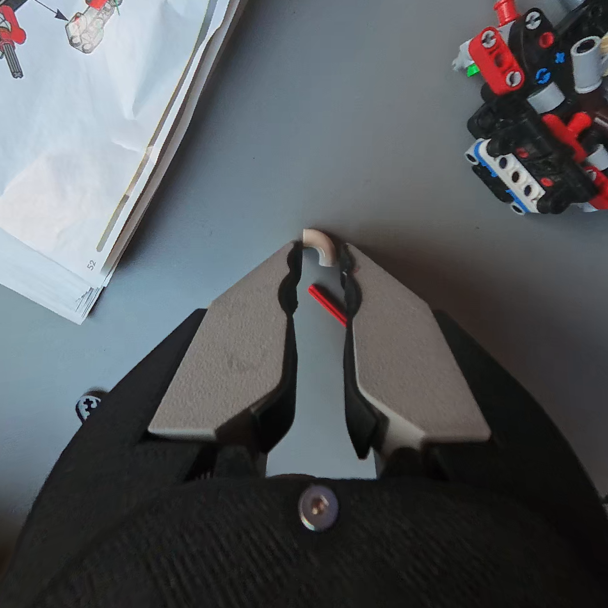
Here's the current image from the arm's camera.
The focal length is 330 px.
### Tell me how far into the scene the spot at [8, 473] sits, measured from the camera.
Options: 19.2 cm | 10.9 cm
19.2 cm

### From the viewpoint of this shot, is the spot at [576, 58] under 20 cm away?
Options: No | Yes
Yes

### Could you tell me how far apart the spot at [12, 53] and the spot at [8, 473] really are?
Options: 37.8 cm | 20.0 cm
20.0 cm

